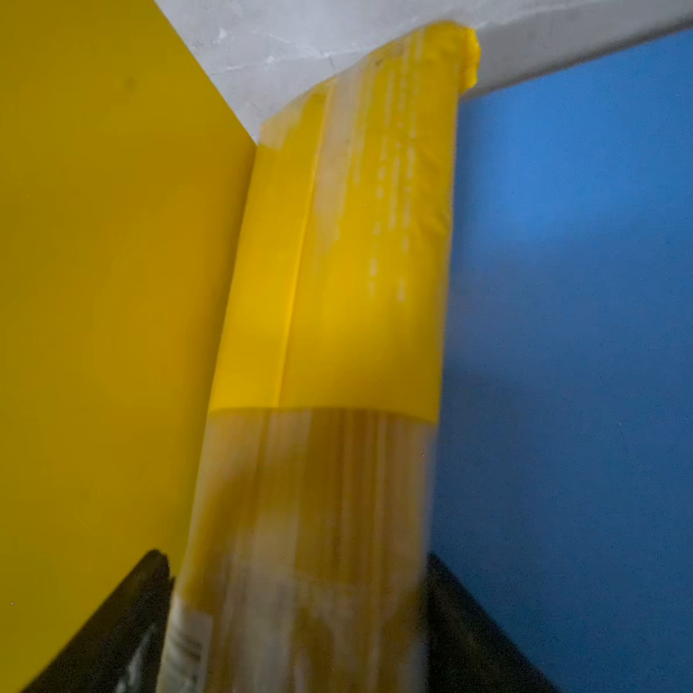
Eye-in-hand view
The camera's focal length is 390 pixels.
> how much do we translate the arm in the plane perpendicular to the gripper's axis to target the yellow spaghetti bag at (331, 270)
Report lengths in mm. No need to be exact. Say it as you would aloud.
Right twelve millimetres; up fifty-six millimetres.
> What is the remaining forward travel for the fingers to reach the yellow spaghetti bag at (331, 270)? Report lengths in mm. No need to be exact. Say it as you would aloud.
Forty-seven millimetres.
